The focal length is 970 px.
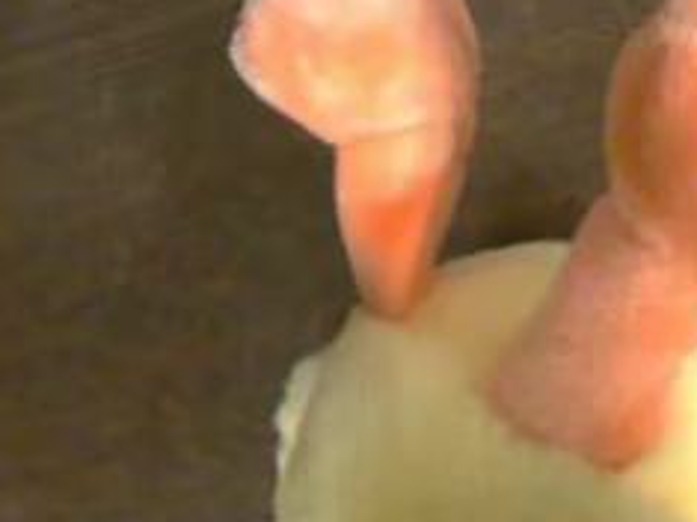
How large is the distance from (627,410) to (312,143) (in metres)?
0.102

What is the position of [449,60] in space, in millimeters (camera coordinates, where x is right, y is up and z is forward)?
(12, 23, 113)

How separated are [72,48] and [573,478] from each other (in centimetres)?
14.7

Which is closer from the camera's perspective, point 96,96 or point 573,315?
point 573,315

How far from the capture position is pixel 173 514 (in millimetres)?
181

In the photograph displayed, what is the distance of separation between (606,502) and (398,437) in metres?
0.022

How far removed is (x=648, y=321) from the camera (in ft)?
0.278

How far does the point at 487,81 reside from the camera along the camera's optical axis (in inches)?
6.59

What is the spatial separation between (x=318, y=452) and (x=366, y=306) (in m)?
0.017

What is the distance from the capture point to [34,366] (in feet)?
0.643

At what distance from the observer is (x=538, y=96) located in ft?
0.537

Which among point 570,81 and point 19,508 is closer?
point 570,81

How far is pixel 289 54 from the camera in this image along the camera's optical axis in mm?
108

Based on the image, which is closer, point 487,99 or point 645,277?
point 645,277

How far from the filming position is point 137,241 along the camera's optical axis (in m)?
0.190

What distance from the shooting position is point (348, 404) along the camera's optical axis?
0.347 feet

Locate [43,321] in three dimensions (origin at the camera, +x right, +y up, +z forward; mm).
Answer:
(-59, -12, 196)

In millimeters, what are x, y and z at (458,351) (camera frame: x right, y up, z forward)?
(12, -9, 99)

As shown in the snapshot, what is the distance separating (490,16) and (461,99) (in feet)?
0.205

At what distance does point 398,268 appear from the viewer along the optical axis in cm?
10.8

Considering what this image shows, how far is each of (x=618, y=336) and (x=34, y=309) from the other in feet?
0.461

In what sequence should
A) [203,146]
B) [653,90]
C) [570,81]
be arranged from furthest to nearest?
[203,146], [570,81], [653,90]

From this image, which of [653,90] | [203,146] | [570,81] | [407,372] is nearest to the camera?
[653,90]
